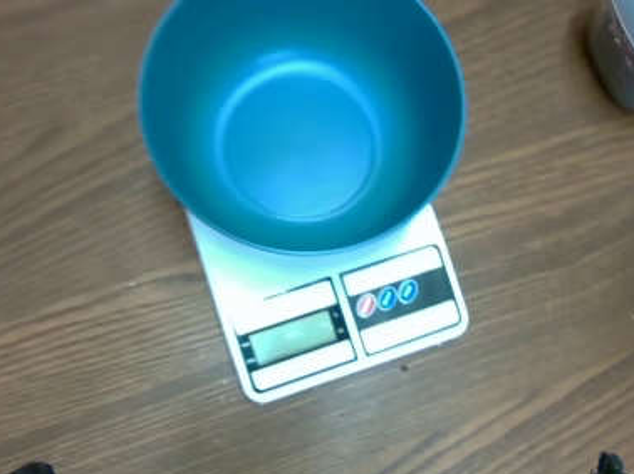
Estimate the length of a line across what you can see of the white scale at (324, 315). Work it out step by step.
Real size ≈ 15.1 cm
Opposite edges: (219, 312), (445, 241)
Apparent size = √((445 - 219)² + (312 - 241)²) = 237 px
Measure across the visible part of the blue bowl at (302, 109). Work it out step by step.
Real size ≈ 16.4 cm
Opposite edges: (141, 126), (465, 126)
Apparent size = 465 - 141 = 324 px
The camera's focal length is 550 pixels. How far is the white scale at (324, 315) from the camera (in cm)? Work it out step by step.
Depth = focal length · real size / apparent size = 550 · 15.1 / 237 = 35.0 cm
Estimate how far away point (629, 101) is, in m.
0.393
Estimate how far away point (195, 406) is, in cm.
34.7
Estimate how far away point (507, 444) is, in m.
0.361
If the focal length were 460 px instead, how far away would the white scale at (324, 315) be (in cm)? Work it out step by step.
Depth = focal length · real size / apparent size = 460 · 15.1 / 237 = 29.3 cm
